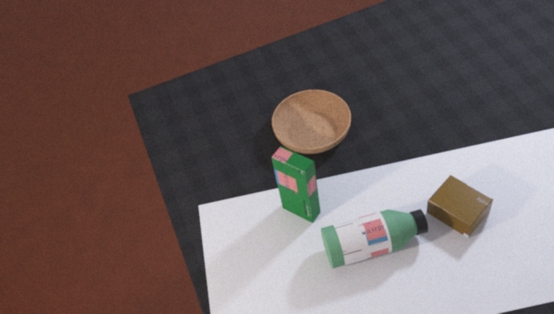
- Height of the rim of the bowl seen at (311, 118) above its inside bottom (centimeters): 2.7 cm
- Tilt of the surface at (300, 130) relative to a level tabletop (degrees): 0 deg
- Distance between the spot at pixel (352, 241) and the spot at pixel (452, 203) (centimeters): 13.9 cm
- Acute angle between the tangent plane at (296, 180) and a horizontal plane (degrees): 90 deg
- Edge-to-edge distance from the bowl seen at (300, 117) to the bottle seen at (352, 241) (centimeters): 12.6 cm
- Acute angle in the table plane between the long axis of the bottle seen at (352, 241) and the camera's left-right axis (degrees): 14 deg
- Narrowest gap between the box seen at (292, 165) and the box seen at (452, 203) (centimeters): 13.6 cm
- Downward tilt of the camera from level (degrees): 51 deg
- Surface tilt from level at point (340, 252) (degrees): 50 deg
